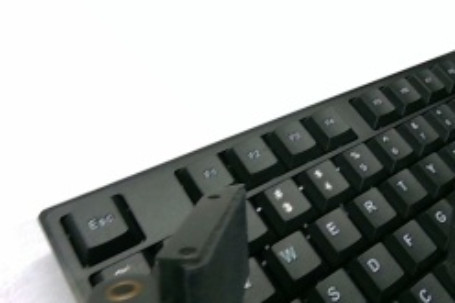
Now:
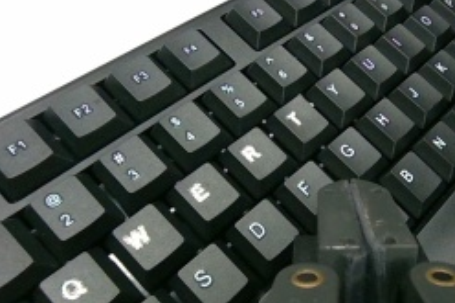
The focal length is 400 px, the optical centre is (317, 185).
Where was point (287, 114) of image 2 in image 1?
[397, 181]
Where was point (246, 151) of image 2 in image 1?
[367, 204]
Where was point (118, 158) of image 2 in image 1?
[277, 193]
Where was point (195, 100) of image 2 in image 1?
[331, 159]
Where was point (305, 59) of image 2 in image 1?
[411, 142]
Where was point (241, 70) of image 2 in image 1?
[364, 143]
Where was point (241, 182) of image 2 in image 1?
[361, 228]
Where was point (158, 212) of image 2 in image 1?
[304, 238]
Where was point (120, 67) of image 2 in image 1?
[280, 126]
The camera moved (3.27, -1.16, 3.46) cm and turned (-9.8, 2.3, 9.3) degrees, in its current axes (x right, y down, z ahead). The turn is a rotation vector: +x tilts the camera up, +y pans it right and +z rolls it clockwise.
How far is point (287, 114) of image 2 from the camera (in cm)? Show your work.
Match in image 1: (397, 181)
Lens distortion: small
Without the rotation = (397, 181) rotated by (9.8, -2.3, -9.3) degrees = (375, 101)
Shift in x = 375 - 287 = 88 px
Pixels from centre = 375 - 317 = 58 px
Depth = (focal length · move right - pixels from centre · move ahead) / shift = (400 · 3.27 - 58 · 3.46) / 88 = (1308 - 200.68) / 88 = 1107.32 / 88 = 12.6 cm
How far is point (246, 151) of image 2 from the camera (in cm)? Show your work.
Match in image 1: (367, 204)
Lens distortion: small
Without the rotation = (367, 204) rotated by (9.8, -2.3, -9.3) degrees = (348, 129)
Shift in x = 348 - 246 = 102 px
Pixels from centre = 348 - 317 = 31 px
Depth = (focal length · move right - pixels from centre · move ahead) / shift = (400 · 3.27 - 31 · 3.46) / 102 = (1308 - 107.26) / 102 = 1200.74 / 102 = 11.8 cm
